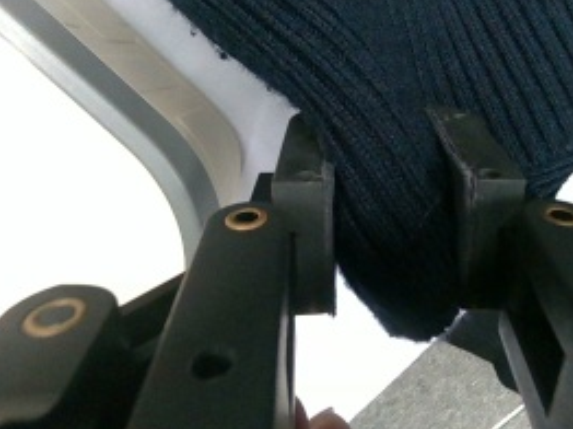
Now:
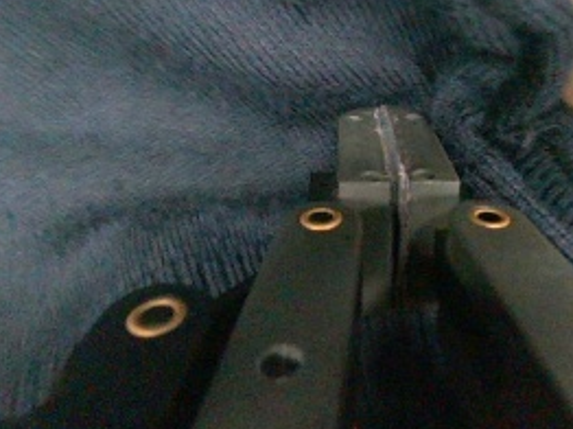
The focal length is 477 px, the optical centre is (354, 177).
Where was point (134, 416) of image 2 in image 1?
on the gripper
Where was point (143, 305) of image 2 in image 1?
on the gripper
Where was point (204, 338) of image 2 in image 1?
on the gripper
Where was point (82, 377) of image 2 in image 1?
on the gripper
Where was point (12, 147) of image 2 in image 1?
out of view
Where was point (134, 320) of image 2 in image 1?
on the gripper
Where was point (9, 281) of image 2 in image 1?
out of view
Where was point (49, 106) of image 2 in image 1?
out of view
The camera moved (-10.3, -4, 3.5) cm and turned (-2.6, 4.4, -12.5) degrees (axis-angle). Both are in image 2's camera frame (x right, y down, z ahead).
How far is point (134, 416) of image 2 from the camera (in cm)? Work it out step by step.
Match in image 1: it moves with the camera, so can't triangulate
Estimated depth ≈ 5.0 cm
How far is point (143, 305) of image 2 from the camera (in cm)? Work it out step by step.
Match in image 1: it moves with the camera, so can't triangulate
Estimated depth ≈ 6.5 cm
